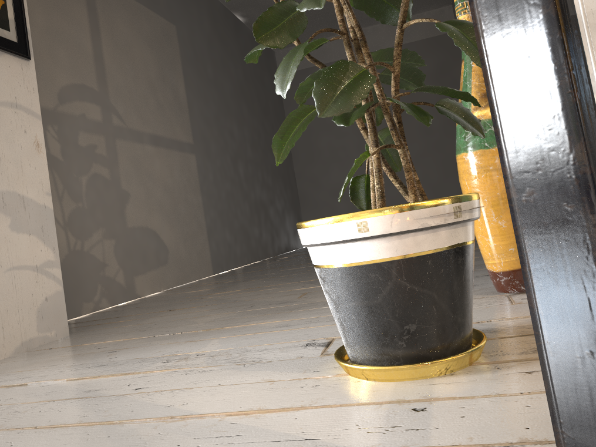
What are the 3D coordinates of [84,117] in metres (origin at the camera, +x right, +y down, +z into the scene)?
(-1.32, -0.65, 3.18)

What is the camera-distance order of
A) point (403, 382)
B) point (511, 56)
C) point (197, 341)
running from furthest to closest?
point (197, 341) > point (403, 382) > point (511, 56)

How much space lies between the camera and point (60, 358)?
1.70 metres

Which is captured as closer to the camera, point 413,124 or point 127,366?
point 127,366

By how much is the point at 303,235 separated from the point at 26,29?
1.87m

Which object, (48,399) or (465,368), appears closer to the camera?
(465,368)

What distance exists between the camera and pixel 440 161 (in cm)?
717

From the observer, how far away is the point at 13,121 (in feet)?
6.75

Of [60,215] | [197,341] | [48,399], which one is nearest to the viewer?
[48,399]

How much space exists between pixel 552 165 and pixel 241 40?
6.37 meters

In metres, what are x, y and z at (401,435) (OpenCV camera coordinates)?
(0.13, 0.27, 0.69)

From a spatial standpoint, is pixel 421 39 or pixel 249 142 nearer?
pixel 249 142

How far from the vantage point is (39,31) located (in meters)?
2.90

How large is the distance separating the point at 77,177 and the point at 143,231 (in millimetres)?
707

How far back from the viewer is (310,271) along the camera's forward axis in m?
3.39

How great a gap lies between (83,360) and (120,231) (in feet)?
6.25

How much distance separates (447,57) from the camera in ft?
23.3

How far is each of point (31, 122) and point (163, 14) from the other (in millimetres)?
2657

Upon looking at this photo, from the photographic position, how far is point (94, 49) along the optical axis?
3.38m

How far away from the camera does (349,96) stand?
889mm

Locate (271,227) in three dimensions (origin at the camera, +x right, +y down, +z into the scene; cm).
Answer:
(-32, 5, 630)

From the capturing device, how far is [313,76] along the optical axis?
104 cm

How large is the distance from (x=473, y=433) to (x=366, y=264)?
0.31 meters
